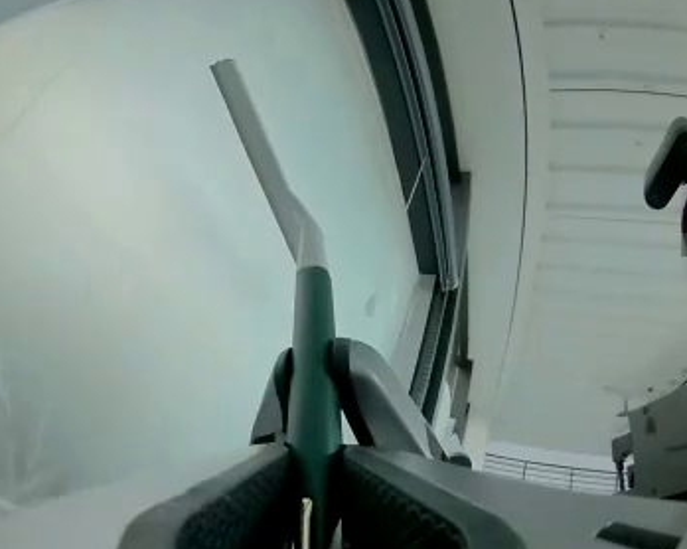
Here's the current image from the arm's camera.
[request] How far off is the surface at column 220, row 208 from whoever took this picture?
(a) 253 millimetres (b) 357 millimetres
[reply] (a) 253 millimetres
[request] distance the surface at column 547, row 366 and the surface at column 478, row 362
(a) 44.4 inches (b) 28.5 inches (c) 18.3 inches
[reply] (b) 28.5 inches
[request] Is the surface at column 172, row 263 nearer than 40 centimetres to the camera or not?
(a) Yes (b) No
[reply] (a) Yes
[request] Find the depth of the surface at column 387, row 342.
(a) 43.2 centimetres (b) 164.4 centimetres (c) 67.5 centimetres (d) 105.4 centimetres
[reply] (c) 67.5 centimetres
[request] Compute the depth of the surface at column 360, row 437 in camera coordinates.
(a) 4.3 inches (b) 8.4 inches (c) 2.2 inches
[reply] (a) 4.3 inches
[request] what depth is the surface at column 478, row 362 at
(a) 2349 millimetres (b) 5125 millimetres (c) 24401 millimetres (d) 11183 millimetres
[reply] (a) 2349 millimetres
